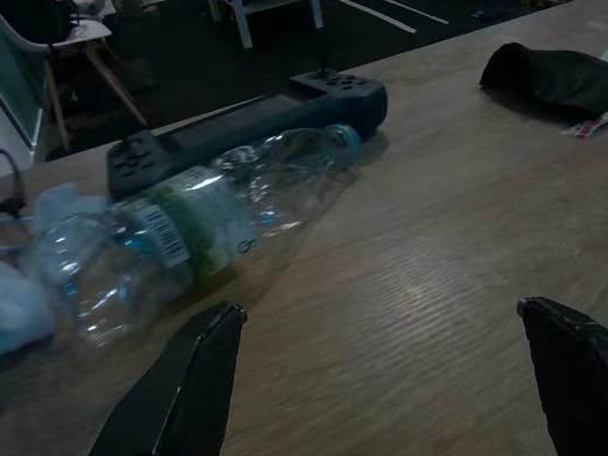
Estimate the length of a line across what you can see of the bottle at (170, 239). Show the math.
Physical size ≈ 20.7 cm
Edge pixels: (52, 299), (359, 145)
Size in the image = √((359 - 52)² + (299 - 145)²) = 343 px
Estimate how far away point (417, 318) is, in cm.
23.1
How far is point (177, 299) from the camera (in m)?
0.263
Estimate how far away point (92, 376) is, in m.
0.228
